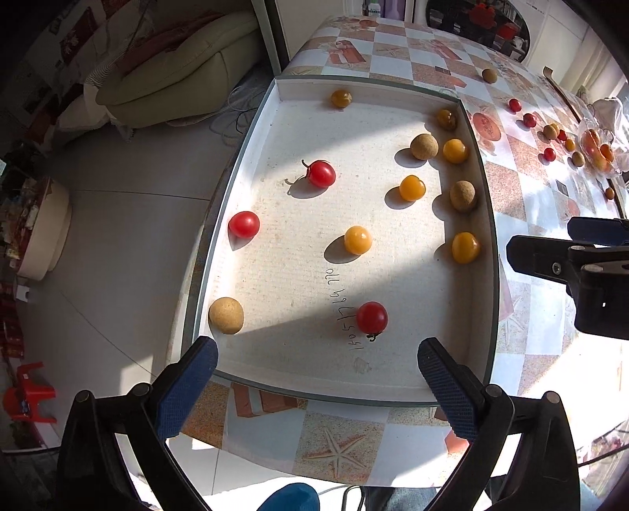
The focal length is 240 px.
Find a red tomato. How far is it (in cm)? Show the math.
Location: (372, 317)
Opposite edges: (360, 330), (384, 307)
Size in pixels = sqrt((384 - 360)**2 + (330 - 307)**2) = 33 px
Actual size ~ 2.2 cm
Depth = focal length * actual size / size in pixels = 240 * 2.2 / 33 = 16.0 cm
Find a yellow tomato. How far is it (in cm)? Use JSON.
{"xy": [465, 247], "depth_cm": 15.9}
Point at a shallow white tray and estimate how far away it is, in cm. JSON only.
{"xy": [275, 102], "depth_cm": 21.9}
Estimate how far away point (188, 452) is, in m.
0.654
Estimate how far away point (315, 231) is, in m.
0.187
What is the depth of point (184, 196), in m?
0.903
